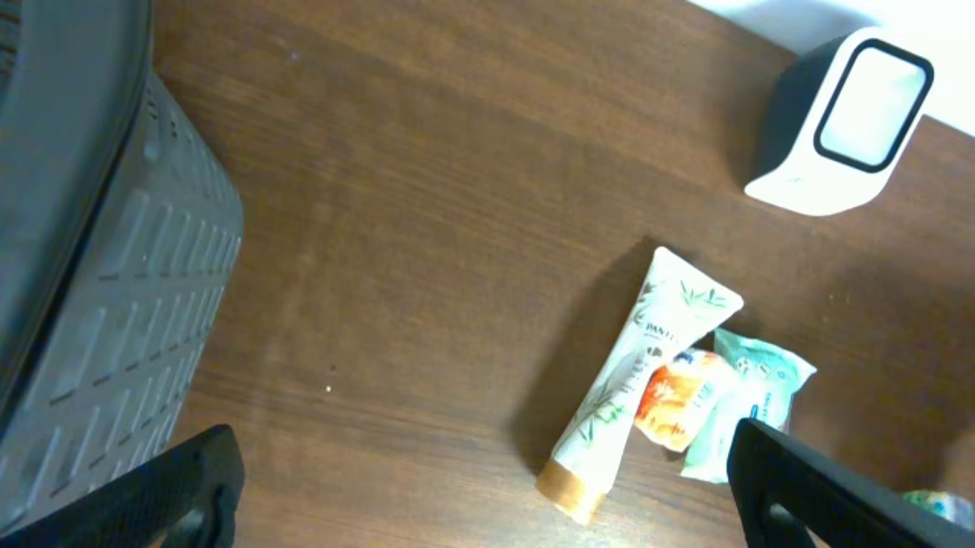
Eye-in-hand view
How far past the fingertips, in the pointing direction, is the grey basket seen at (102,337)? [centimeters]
5.7 cm
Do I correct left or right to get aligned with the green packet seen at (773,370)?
Right
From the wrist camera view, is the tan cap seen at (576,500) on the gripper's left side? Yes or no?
No
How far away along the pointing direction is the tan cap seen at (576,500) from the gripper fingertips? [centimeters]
17.5 cm
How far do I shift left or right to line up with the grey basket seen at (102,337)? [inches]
Left 4.7 in
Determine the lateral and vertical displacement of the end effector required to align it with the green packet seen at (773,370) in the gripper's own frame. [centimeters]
Right 22.2 cm, down 16.2 cm
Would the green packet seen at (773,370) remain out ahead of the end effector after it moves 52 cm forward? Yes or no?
No
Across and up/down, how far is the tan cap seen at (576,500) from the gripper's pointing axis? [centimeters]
Right 6.3 cm, down 22.6 cm
